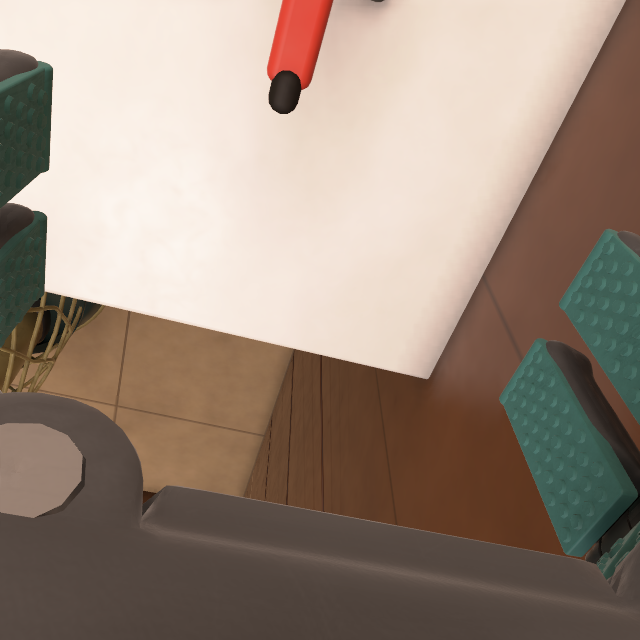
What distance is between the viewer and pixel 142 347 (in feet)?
5.890

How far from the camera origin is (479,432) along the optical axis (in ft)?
1.726

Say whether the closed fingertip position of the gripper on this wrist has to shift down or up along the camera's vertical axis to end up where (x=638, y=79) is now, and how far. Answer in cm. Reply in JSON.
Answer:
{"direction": "up", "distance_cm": 15.8}

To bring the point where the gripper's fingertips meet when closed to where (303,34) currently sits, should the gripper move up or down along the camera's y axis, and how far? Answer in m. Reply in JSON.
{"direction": "up", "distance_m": 0.162}

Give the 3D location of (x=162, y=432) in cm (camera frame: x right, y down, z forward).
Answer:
(-53.6, 38.3, 200.1)

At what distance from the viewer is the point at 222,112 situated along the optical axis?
50.5 cm

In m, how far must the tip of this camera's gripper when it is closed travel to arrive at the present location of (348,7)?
0.405

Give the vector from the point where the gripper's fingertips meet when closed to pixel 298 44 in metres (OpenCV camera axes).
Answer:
(-0.013, -0.158, 0.236)

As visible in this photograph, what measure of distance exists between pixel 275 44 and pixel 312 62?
0.083 ft

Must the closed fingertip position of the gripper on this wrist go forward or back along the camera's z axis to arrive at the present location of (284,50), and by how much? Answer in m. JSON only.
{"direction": "forward", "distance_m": 0.238}

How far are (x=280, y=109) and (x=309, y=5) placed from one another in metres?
0.063

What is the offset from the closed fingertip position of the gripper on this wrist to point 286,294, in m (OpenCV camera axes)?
(-0.034, -0.013, 0.481)

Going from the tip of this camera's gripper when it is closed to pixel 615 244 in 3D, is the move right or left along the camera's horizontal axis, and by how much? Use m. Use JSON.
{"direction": "right", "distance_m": 0.061}

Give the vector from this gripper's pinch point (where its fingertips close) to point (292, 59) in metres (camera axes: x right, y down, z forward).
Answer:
(-0.016, -0.151, 0.241)

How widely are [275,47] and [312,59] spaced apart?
24mm

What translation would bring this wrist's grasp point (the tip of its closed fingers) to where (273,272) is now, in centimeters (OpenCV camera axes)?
(-4.6, -3.5, 46.6)

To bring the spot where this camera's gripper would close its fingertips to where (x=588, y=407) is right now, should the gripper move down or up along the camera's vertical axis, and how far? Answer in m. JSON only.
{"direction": "down", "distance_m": 0.031}

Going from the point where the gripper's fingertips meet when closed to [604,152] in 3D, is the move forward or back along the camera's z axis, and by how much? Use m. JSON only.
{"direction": "forward", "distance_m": 0.310}

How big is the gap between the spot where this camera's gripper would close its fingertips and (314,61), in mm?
288

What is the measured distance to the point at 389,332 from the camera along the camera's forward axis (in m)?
0.638
